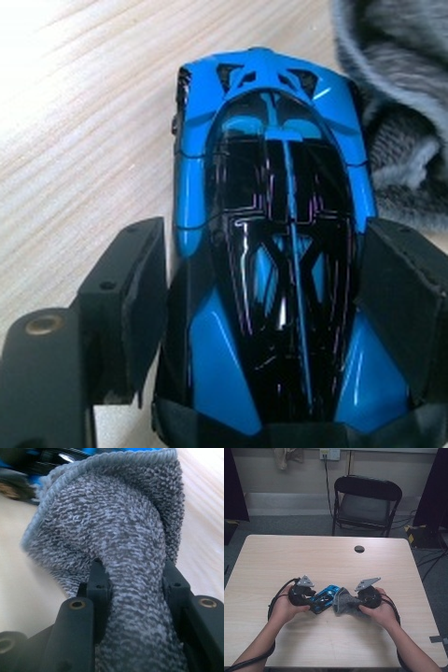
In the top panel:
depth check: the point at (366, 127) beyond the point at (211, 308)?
yes
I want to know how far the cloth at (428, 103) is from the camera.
It's about 13.0 centimeters away.
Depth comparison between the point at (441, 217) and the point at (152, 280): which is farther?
Probably the point at (441, 217).
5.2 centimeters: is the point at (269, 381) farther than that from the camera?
yes
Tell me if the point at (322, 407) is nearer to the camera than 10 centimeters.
yes
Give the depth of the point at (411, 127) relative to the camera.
I'd say 13.9 centimeters.
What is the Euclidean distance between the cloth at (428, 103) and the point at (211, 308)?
The distance is about 9.9 centimeters.
